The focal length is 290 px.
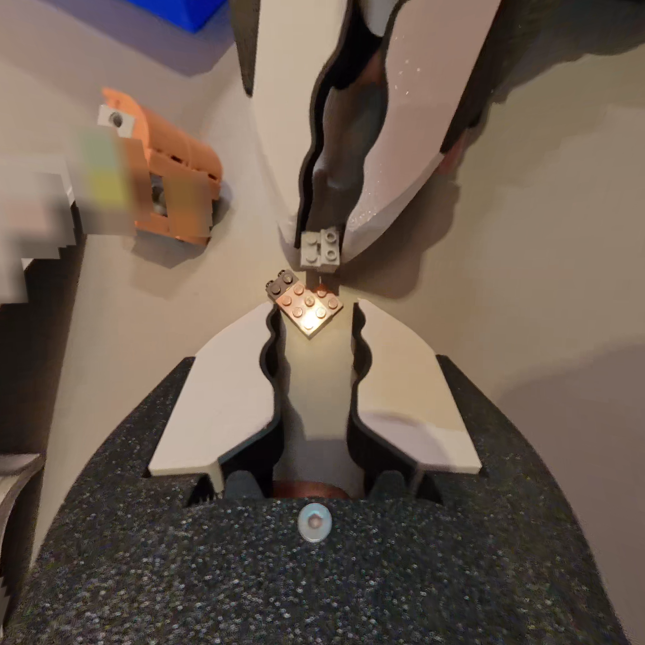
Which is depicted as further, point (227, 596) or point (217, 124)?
point (217, 124)

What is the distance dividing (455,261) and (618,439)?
0.362 ft

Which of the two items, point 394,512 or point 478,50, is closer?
point 394,512

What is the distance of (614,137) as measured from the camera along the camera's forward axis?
0.556ft

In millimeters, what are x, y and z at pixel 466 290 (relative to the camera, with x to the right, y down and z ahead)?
(74, -16, 151)

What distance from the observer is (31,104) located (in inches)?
6.82

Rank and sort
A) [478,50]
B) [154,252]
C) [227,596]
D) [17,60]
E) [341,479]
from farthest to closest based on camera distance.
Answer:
1. [17,60]
2. [154,252]
3. [341,479]
4. [478,50]
5. [227,596]

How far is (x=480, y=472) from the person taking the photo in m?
0.062

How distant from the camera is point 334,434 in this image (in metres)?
0.135

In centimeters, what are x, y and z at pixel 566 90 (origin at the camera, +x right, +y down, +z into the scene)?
(14.5, -13.8, 17.6)

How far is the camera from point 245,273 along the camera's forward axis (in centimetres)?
15.2

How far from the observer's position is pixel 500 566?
4.5 centimetres

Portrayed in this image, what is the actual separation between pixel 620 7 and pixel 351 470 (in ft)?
1.068

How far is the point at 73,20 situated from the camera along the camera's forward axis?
18.7 centimetres

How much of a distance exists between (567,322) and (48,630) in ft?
0.653

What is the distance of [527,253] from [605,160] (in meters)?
0.076

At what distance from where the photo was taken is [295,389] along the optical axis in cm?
14.0

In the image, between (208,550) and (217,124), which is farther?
(217,124)

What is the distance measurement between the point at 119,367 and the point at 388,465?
0.138 m

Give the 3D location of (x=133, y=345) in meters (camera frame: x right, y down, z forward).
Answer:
(-0.095, 0.012, 0.144)

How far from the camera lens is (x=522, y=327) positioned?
0.481 ft

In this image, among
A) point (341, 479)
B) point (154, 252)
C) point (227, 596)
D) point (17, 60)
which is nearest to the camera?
point (227, 596)

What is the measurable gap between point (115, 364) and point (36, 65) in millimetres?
201
